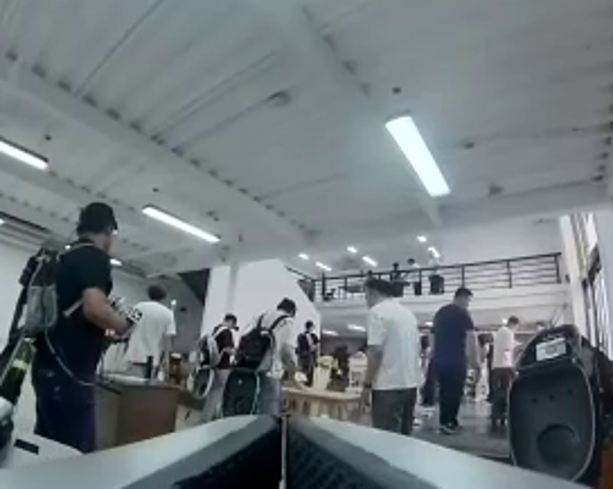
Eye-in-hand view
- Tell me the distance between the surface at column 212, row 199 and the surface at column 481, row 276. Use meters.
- 4.3 m.
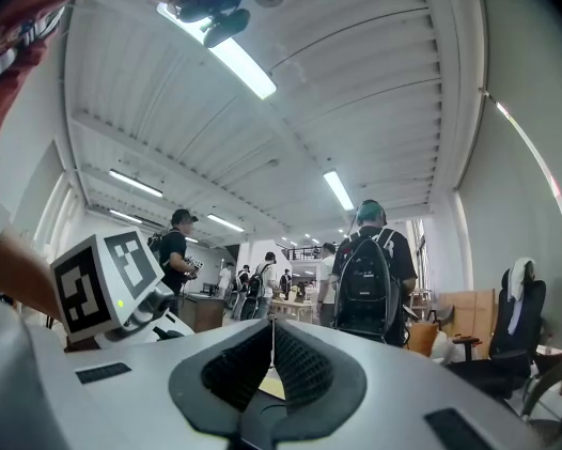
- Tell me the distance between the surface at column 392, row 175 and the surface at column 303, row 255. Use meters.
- 3.5 m.
